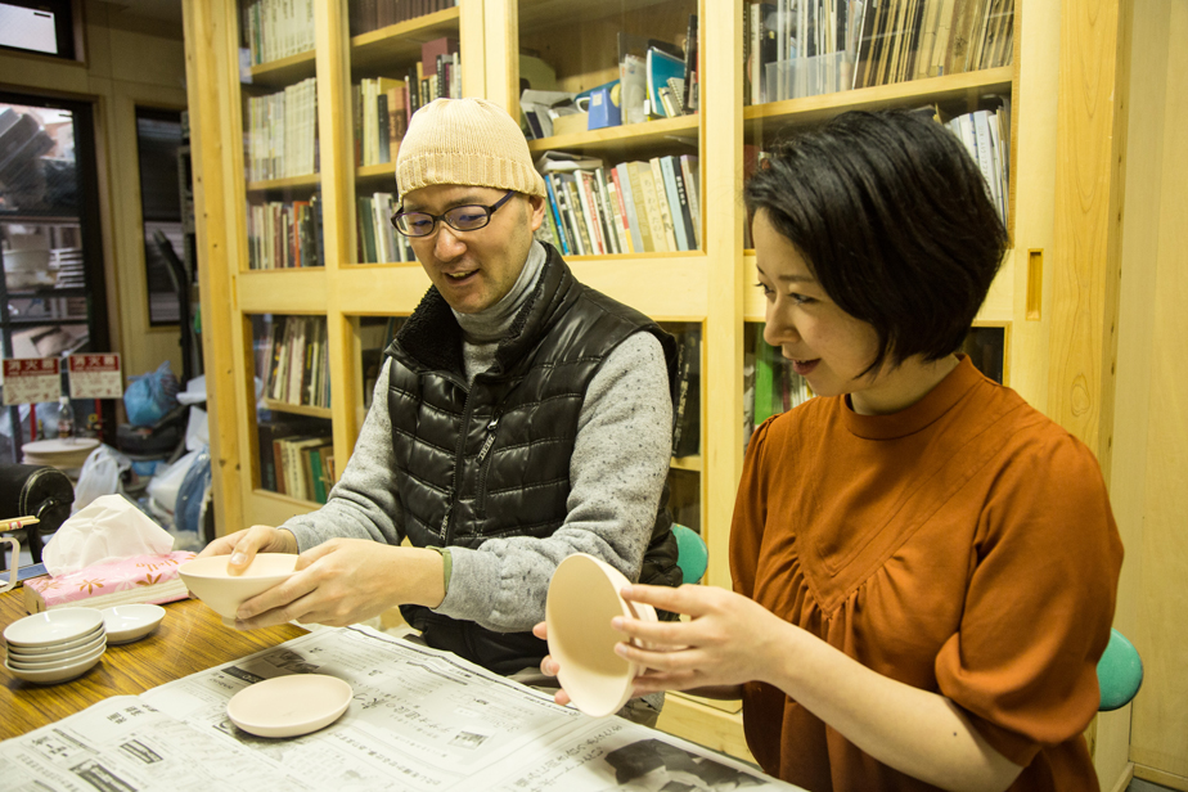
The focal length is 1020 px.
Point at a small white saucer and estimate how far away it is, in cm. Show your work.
Location: (289, 705)
Opposite edges: (228, 714), (351, 694)
Size in pixels = √((351 − 228)² + (714 − 694)²) = 125 px
Physical size ≈ 12.0 cm
Distance from the camera = focal length × physical size / size in pixels = 1020 × 12.0 / 125 = 97.9 cm
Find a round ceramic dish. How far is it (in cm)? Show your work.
Location: (590, 633)
Opposite edges: (580, 553), (602, 716)
Size in pixels = √((602 − 580)² + (716 − 553)²) = 164 px
Physical size ≈ 15.1 cm
Distance from the camera = focal length × physical size / size in pixels = 1020 × 15.1 / 164 = 93.9 cm
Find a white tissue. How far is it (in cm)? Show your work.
Location: (104, 536)
Opposite edges: (43, 552), (160, 526)
Size in pixels = √((160 − 43)² + (552 − 526)²) = 120 px
Physical size ≈ 15.9 cm
Distance from the camera = focal length × physical size / size in pixels = 1020 × 15.9 / 120 = 135.2 cm
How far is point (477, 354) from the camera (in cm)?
139.6
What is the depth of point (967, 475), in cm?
92.8
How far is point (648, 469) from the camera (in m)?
1.203
